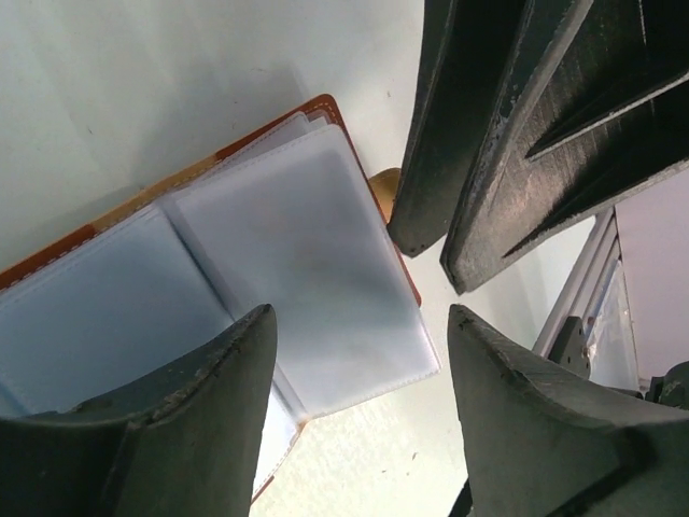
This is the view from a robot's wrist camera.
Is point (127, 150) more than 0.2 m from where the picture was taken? no
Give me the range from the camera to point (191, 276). ~0.14 m
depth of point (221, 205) ~0.14 m
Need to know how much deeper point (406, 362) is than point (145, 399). ~0.08 m
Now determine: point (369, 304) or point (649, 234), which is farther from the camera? point (649, 234)
